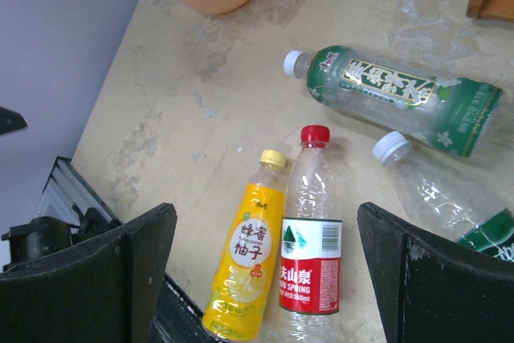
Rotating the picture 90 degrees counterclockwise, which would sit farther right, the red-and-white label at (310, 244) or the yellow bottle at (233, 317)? the yellow bottle
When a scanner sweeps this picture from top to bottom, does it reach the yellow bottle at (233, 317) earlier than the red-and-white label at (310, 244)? no
